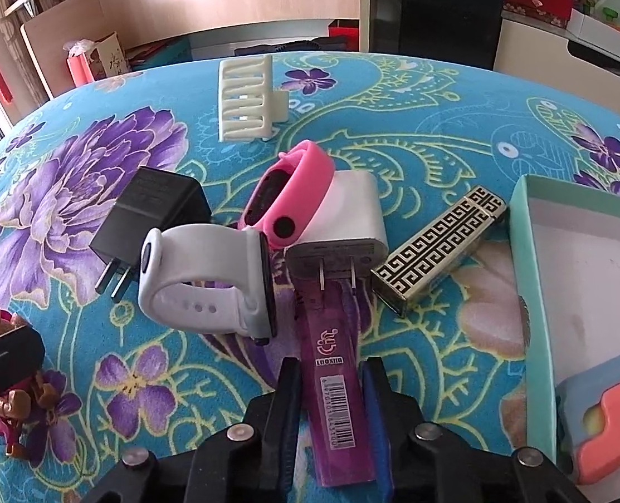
Prompt: Which is closer: the spot at (113, 289), the barcode at (335, 413)?
Response: barcode at (335, 413)

Prompt: From where the camera is, is the teal-rimmed box at (530, 260) the more distant one compared to the black charger at (151, 215)?
Response: no

Prompt: How far back from the lens is the white charger at (352, 215)? [inches]
Response: 5.4

Prompt: Compare the depth of the patterned lighter at (441, 248) and the white hair clip at (246, 98). Which is farther?
Response: white hair clip

Prompt: Can you tell how far the spot at (388, 201) is from the camera? [inches]
Response: 6.8

Prompt: Farther one, the spot at (235, 211) or the spot at (186, 449)?
Response: spot at (235, 211)

Prompt: Please tell me the depth of the spot at (55, 346) as seen from the camera. [inches]
Response: 5.2

